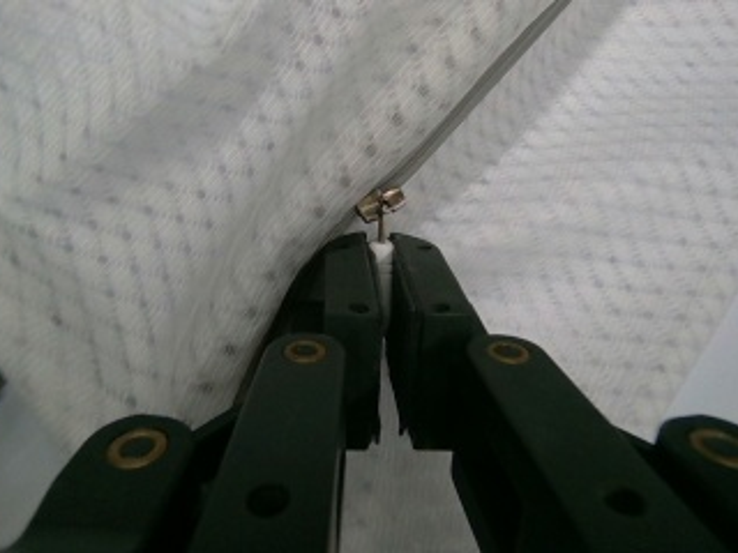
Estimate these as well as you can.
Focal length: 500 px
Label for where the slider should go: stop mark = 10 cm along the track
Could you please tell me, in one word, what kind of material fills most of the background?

Fabric

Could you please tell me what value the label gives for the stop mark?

10 cm

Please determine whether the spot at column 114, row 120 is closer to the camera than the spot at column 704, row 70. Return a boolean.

true

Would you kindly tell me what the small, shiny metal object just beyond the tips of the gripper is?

A zipper slider

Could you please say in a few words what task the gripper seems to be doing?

Pulling a zipper

